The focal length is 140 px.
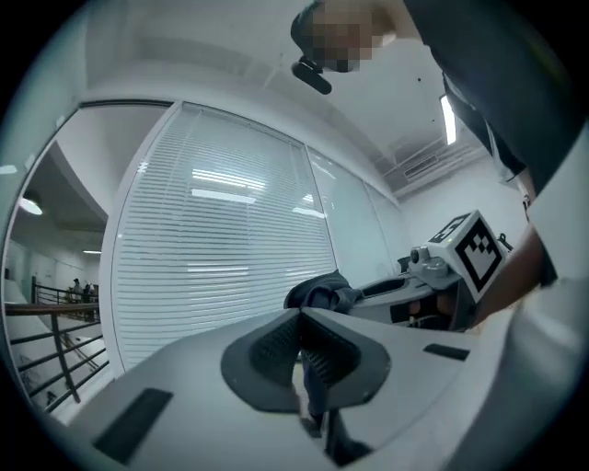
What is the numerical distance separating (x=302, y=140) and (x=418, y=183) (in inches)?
115.07

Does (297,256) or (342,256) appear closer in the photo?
(297,256)

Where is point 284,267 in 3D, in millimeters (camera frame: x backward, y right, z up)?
(-669, -51, -154)

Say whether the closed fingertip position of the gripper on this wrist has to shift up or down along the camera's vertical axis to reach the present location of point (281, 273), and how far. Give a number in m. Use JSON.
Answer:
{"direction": "down", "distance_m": 0.127}

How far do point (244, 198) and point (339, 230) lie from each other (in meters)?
0.710

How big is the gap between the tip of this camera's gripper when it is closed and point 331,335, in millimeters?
46

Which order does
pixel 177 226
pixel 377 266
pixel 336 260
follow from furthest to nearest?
1. pixel 377 266
2. pixel 336 260
3. pixel 177 226

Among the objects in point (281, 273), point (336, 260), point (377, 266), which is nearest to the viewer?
point (281, 273)

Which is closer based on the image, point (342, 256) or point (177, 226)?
point (177, 226)

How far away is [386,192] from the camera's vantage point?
243.1 centimetres

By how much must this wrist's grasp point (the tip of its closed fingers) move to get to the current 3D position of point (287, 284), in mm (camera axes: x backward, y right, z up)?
(-532, -44, -181)

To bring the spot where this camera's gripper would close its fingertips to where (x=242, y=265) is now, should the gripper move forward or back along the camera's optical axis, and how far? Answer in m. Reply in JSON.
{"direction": "forward", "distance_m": 0.449}

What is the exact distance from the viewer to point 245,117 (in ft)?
2.909

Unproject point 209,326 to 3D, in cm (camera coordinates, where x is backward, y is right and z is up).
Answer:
(-40.1, -30.9, -32.6)

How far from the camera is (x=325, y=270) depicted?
0.810 metres

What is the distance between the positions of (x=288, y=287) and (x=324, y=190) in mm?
831

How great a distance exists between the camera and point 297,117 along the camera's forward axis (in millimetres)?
1404

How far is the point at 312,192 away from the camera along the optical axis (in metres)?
1.013

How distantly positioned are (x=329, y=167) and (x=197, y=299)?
1.501m

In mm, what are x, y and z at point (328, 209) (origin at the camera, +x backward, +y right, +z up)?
(-1047, 255, 207)

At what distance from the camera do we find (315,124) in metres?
1.602

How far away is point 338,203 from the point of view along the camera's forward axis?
1162mm

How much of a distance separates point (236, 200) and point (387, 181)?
3.597m

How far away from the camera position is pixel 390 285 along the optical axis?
0.154m

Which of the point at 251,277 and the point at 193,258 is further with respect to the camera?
the point at 251,277

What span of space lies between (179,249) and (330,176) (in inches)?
52.03

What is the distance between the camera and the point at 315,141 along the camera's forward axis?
137.2 centimetres
